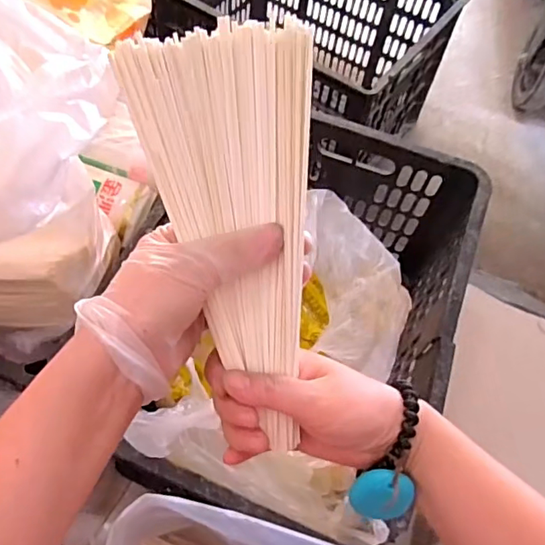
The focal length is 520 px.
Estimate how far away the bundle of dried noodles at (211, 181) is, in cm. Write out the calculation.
Edge pixels: (238, 21), (224, 366)
True size ≈ 19.3 cm
Size in the image = √((238 - 224)² + (366 - 21)²) = 345 px
Depth = focal length · true size / size in the image = 520 · 19.3 / 345 = 29.1 cm
